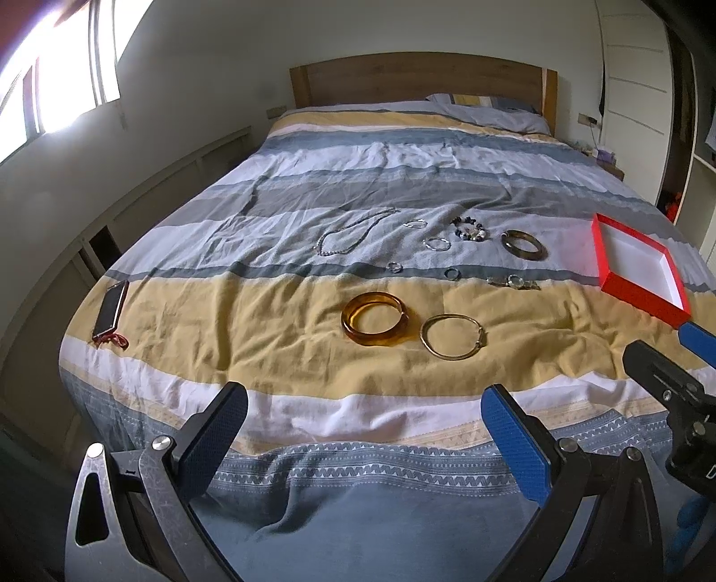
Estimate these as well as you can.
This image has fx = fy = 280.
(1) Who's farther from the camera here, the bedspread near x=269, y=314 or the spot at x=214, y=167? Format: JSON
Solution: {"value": "spot at x=214, y=167"}
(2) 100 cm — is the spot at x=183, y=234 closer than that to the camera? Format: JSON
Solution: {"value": true}
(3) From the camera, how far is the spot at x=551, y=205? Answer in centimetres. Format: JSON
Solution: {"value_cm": 48.5}
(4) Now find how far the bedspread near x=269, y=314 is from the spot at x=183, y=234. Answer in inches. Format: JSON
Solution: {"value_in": 16.0}
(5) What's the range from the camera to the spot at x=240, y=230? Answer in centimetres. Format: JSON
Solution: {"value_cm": 49.9}
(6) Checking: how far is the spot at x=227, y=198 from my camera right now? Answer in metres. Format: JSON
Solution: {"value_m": 0.653}
